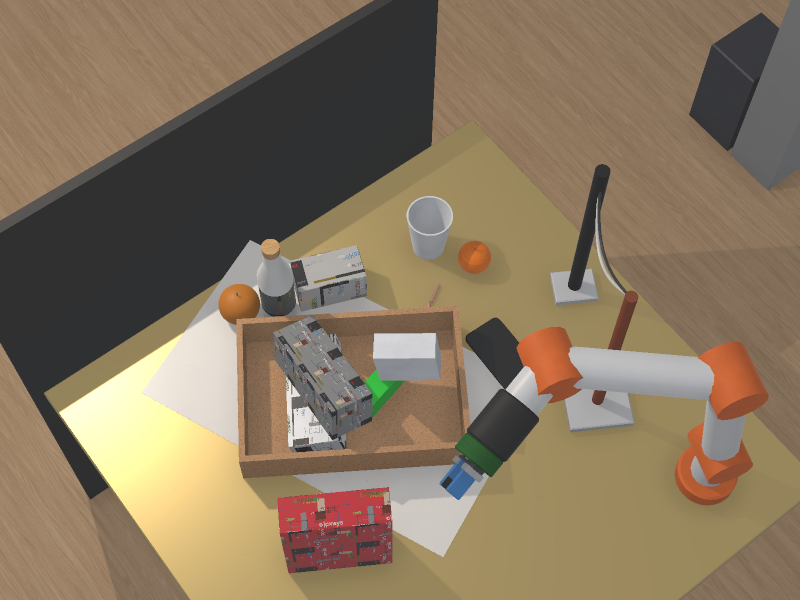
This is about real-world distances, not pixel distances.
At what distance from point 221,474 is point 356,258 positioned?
17.31 inches

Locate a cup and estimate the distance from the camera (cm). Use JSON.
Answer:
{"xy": [429, 222], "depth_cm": 247.8}

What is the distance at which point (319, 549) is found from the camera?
2.116 meters

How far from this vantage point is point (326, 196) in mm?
2771

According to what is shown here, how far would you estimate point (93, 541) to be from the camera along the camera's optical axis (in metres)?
3.074

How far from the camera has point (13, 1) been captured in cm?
379.6

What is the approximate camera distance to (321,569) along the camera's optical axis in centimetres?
220.8

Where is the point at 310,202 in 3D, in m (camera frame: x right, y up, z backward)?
(-0.179, 0.195, -2.747)

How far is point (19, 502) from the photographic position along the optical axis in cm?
311.6

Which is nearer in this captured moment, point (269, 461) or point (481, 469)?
point (481, 469)

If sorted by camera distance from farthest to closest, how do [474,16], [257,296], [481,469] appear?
[474,16]
[257,296]
[481,469]

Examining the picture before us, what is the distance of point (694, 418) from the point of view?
2340 millimetres

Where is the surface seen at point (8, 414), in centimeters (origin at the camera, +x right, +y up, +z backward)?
(-91.8, -26.9, -321.7)

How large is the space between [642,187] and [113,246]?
159.7cm

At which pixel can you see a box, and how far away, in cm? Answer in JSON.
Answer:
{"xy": [323, 377], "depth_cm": 222.9}

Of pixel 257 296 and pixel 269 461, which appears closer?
pixel 269 461

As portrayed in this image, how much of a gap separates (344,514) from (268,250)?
0.457m

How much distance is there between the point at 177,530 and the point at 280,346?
34.4 cm

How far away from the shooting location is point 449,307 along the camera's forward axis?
2352 mm
